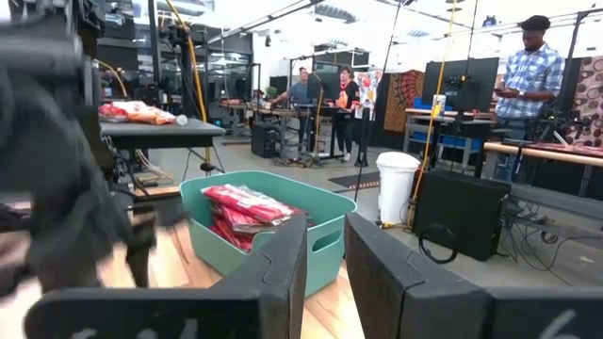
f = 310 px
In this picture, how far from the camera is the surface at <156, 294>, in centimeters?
around 3.5 centimeters
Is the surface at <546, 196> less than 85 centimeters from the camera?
no
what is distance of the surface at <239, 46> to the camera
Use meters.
around 5.350 meters
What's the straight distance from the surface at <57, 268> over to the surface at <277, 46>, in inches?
around 222.5 inches
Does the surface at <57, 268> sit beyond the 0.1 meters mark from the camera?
yes
